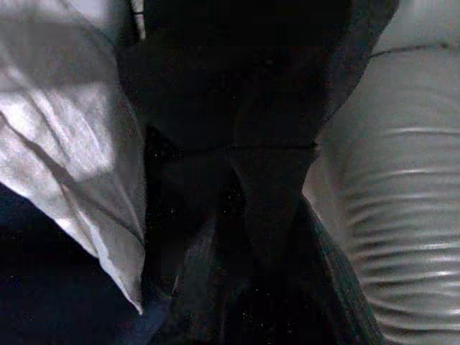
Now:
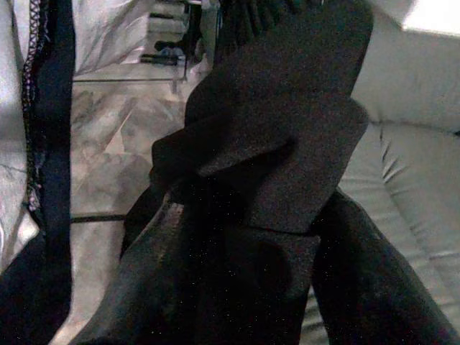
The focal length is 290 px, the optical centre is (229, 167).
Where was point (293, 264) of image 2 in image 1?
on the gripper
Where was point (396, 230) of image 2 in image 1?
out of view
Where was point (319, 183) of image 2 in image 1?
on the gripper
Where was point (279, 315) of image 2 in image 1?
on the gripper
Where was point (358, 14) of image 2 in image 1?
moved
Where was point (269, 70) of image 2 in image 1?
moved
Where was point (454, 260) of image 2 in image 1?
out of view
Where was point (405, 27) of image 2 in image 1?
out of view
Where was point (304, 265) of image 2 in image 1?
on the gripper
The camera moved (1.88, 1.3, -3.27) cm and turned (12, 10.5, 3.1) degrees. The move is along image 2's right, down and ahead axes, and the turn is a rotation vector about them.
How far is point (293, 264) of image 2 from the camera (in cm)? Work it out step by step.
Same point in image 1: it moves with the camera, so can't triangulate
Estimated depth ≈ 6.8 cm
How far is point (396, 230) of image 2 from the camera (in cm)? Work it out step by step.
Same point in image 1: out of view, so can't triangulate
Estimated depth ≈ 40.7 cm
